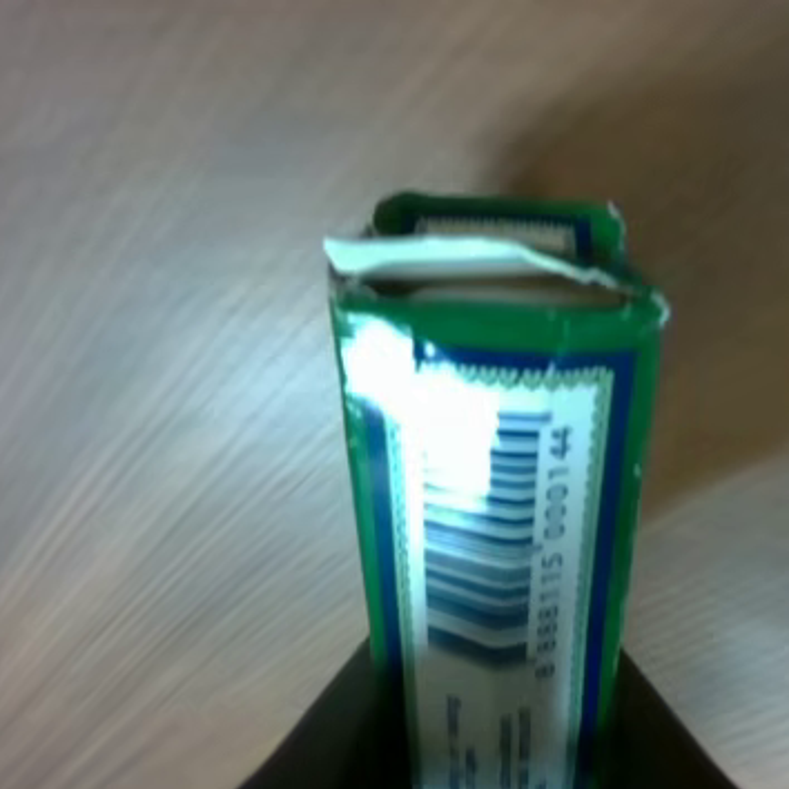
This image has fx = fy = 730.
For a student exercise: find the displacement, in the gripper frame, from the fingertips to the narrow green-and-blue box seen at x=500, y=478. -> right: 0.0 inches, then up: 1.7 inches, then back: 0.9 inches
